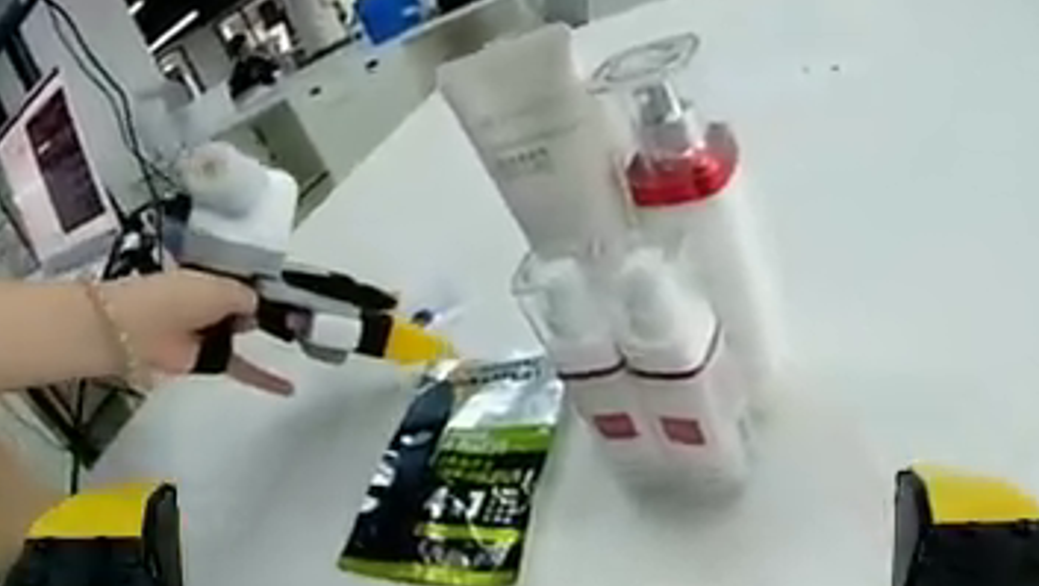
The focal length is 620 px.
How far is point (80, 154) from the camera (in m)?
0.627
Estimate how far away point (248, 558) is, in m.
0.310
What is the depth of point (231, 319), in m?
0.350
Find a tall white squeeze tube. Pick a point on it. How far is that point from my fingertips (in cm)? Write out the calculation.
Where the fingertips would meet: pixel (585, 468), depth ≈ 12.8 cm
Tall white squeeze tube: pixel (519, 95), depth ≈ 22.9 cm
Ahead = object depth − fingertip depth = 22.9 − 12.8 = 10.1 cm
Right of the fingertips ≈ -1.6 cm
Down from the fingertips ≈ -9.9 cm
Distance = √(ahead² + right² + down²) = √(10.1² + (-1.6)² + (-9.9)²) = 14.2 cm
